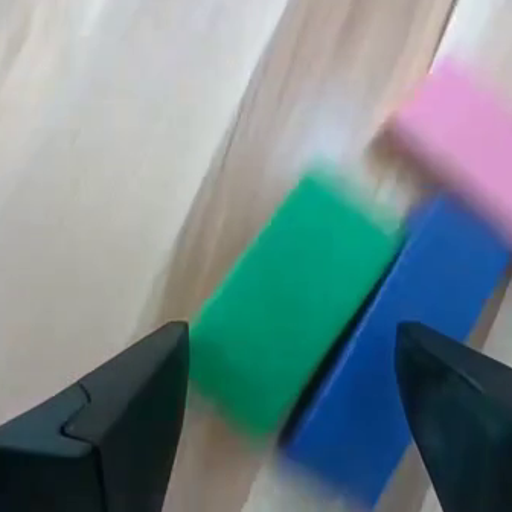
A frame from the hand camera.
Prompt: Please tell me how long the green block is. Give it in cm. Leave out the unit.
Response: 5.8

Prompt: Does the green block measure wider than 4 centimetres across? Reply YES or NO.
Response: NO

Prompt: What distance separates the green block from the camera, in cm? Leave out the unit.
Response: 11.2

